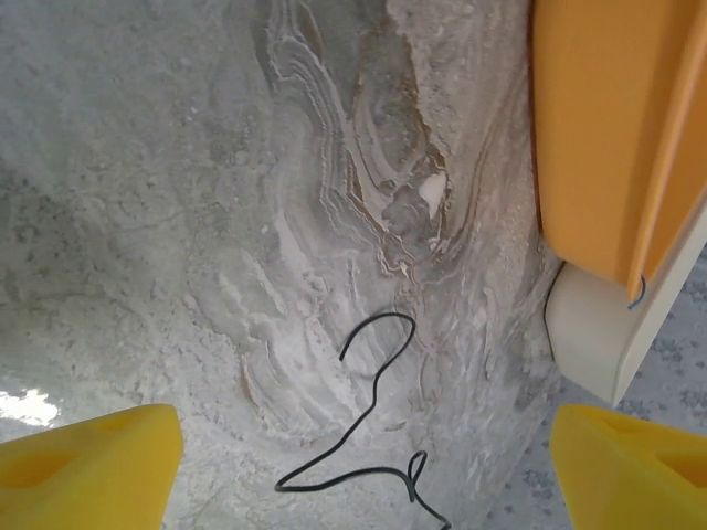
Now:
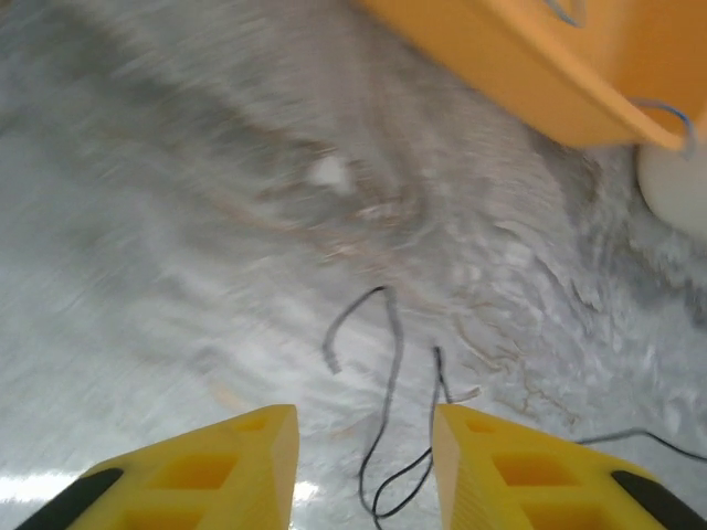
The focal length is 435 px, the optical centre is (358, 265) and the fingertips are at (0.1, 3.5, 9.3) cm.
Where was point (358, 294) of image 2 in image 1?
[387, 314]
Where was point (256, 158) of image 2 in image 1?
[399, 144]
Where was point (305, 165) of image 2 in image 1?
[425, 173]
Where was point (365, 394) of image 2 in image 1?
[343, 409]
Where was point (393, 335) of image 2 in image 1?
[387, 360]
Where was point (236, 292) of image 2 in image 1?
[315, 275]
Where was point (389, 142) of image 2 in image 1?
[475, 185]
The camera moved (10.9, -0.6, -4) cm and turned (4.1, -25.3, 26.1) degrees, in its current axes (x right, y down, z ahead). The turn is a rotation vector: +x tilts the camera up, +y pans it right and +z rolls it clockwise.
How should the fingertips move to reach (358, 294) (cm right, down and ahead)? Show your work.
Same point in image 1: (387, 314)
Lens distortion: small
Without the rotation = (387, 314) rotated by (-4.1, 25.3, -26.1) degrees = (625, 286)
Shift in x = 625 − 358 = 267 px
Pixels from centre = 625 − 358 = 267 px
Depth = (focal length × move right − pixels from centre × move ahead) ÷ shift = (435 × 10.9 − 267 × (-4)) ÷ 267 = (4741.5 − (-1068)) ÷ 267 = 5809.5 ÷ 267 = 21.8 cm
Right of the camera = (x − centre x) × depth ÷ focal length = (358 − 358) × 21.8 ÷ 435 = 0.0 cm
Down from the camera = (y − centre y) × depth ÷ focal length = (294 − 265) × 21.8 ÷ 435 = 1.5 cm
Offset = (right, down, depth) − fingertips = (0.0, 1.5, 21.8) − (0.1, 3.5, 9.3) = (-0.1, -2.0, 12.5) cm
Between the fingers? no
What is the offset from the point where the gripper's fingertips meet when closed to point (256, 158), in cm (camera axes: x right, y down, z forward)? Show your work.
Same point in image 1: (399, 144)
Lens distortion: small
Without the rotation = (399, 144) rotated by (-4.1, 25.3, -26.1) degrees = (544, 112)
Shift in x = 544 − 256 = 288 px
Pixels from centre = 544 − 358 = 186 px
Depth = (focal length × move right − pixels from centre × move ahead) ÷ shift = (435 × 10.9 − 186 × (-4)) ÷ 288 = (4741.5 − (-744)) ÷ 288 = 5485.5 ÷ 288 = 19.0 cm
Right of the camera = (x − centre x) × depth ÷ focal length = (256 − 358) × 19.0 ÷ 435 = -4.5 cm
Down from the camera = (y − centre y) × depth ÷ focal length = (158 − 265) × 19.0 ÷ 435 = -4.7 cm
Offset = (right, down, depth) − fingertips = (-4.5, -4.7, 19.0) − (0.1, 3.5, 9.3) = (-4.6, -8.2, 9.7) cm
Between the fingers? no
